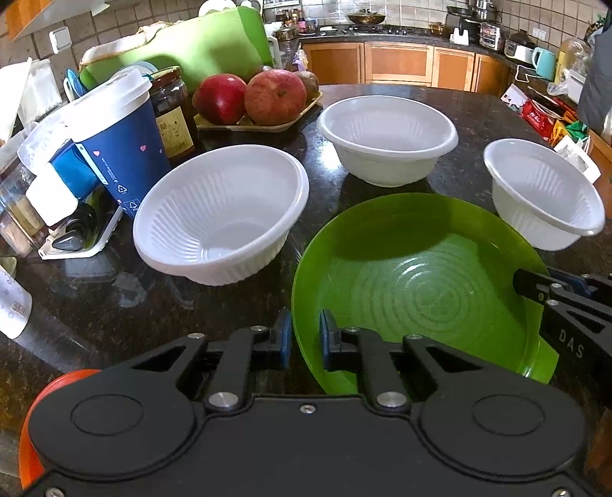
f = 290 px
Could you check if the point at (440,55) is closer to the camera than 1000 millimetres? no
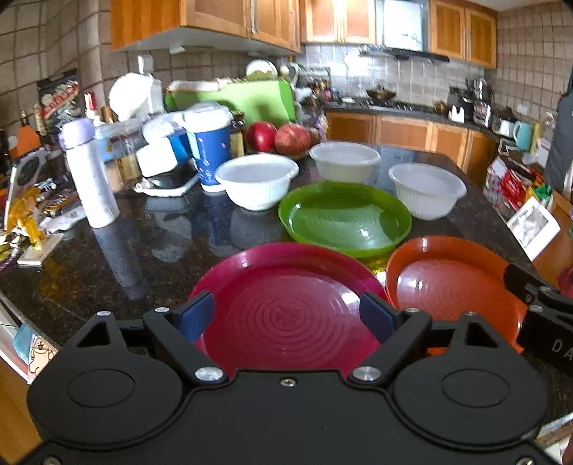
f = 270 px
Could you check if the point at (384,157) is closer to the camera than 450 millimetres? no
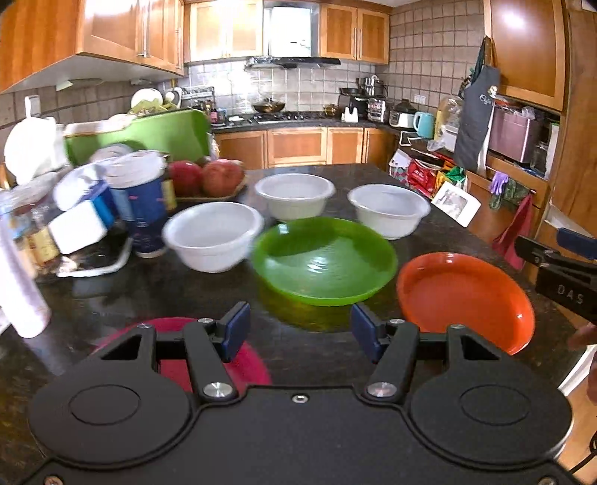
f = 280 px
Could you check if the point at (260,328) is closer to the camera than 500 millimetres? yes
